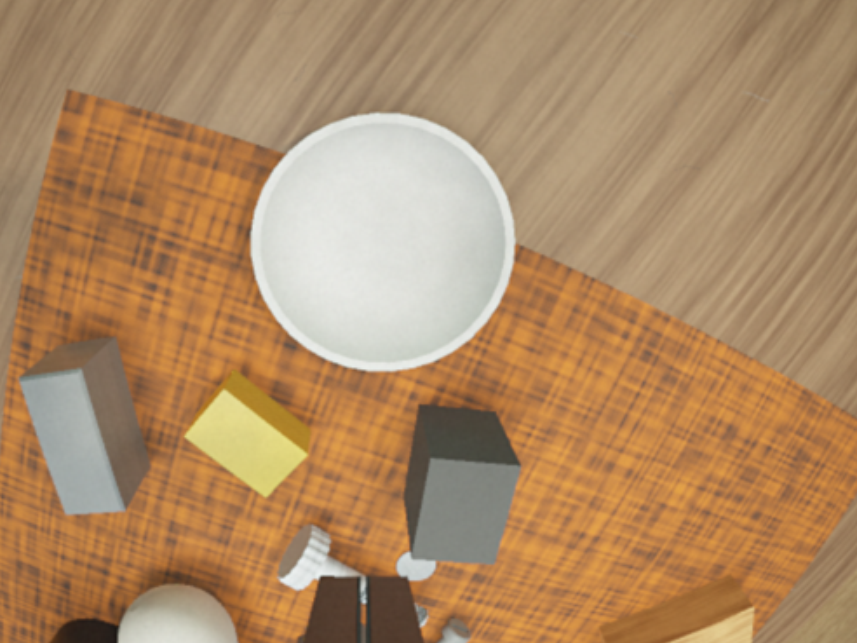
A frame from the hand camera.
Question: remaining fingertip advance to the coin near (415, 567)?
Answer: 13.3 cm

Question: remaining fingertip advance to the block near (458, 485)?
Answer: 8.9 cm

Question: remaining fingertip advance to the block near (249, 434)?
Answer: 11.3 cm

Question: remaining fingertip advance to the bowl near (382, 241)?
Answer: 13.1 cm

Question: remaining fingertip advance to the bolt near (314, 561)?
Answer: 10.9 cm

